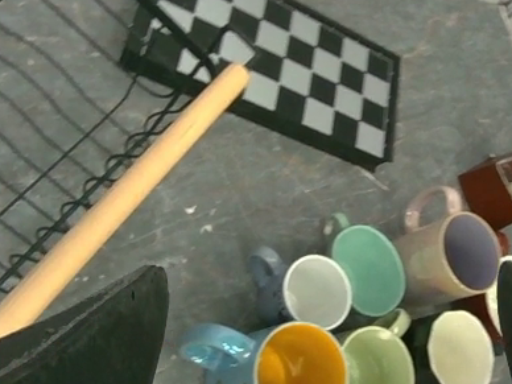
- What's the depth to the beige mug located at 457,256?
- 630 mm.
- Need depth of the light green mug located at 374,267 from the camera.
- 620 mm.
